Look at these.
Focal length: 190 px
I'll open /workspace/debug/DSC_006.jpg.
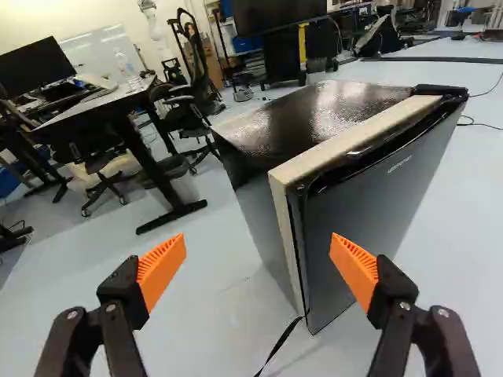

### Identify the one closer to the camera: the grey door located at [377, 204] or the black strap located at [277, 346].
grey door

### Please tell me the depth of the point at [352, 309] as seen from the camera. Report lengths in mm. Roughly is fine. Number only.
798

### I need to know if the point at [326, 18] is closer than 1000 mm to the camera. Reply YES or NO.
NO

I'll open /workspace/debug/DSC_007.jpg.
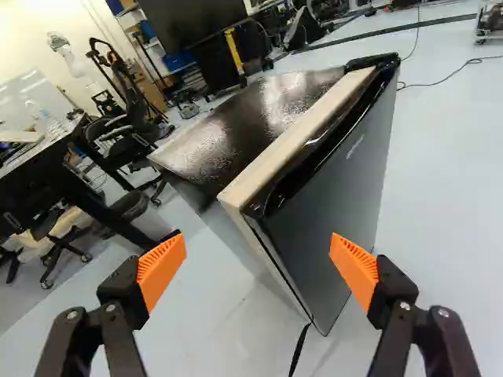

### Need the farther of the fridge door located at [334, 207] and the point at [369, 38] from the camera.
point at [369, 38]

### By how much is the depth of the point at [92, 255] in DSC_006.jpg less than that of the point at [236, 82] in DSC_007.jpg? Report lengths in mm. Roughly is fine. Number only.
2502

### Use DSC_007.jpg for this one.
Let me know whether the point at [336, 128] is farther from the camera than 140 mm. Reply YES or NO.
YES

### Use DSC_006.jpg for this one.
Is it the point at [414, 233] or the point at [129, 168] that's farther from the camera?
point at [129, 168]

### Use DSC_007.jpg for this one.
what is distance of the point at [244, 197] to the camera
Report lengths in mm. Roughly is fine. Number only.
243

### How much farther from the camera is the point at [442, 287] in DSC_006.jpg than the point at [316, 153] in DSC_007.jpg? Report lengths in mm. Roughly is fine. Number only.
502

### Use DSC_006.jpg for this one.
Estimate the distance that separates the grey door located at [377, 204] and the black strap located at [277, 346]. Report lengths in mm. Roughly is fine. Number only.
684

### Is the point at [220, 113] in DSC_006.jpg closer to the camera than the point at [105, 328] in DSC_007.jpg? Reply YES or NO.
NO

